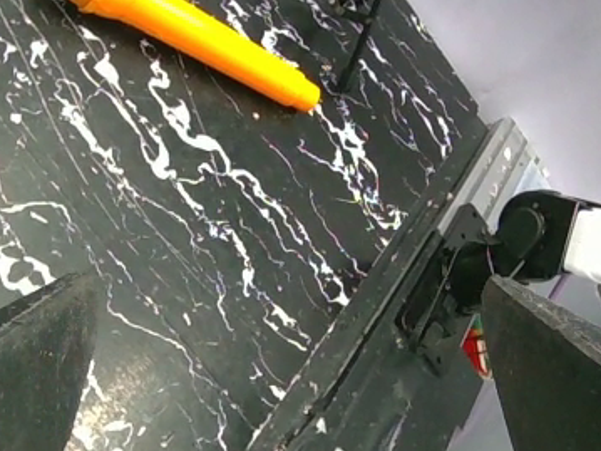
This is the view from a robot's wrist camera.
Q1. At what distance from the camera does the spot at pixel (119,136) appear? Tell me briefly.
A1. Its depth is about 44.6cm.

Q2. At what distance from the camera does the spot at pixel (481,414) appear? Tell me briefly.
A2. Its depth is about 60.9cm.

Q3. At what distance from the camera does the spot at pixel (327,235) appear? Tell me briefly.
A3. Its depth is about 55.1cm.

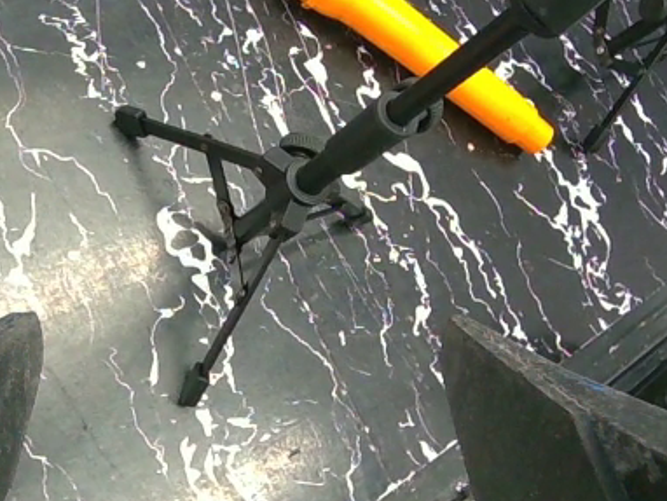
Q4. At what distance from the camera does the spot at pixel (432,46) appear? Tell me briefly.
A4. Its depth is about 47.5cm.

Q5. At what distance from the camera does the spot at pixel (4,138) appear? Tell me briefly.
A5. Its depth is about 34.2cm.

Q6. At what distance from the camera does the spot at pixel (65,446) appear? Tell me briefly.
A6. Its depth is about 31.7cm.

